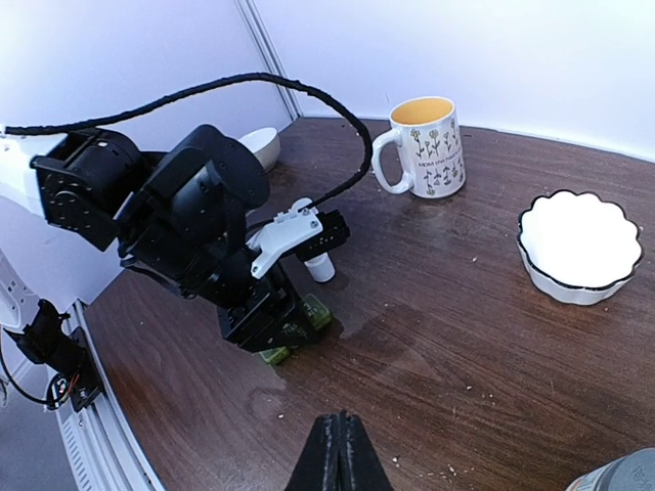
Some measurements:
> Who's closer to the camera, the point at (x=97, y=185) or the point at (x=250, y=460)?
The point at (x=97, y=185), I think.
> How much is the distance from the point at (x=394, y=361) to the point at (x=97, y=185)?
My estimate is 29.6 centimeters.
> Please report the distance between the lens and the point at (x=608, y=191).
Estimated at 36.1 centimeters.
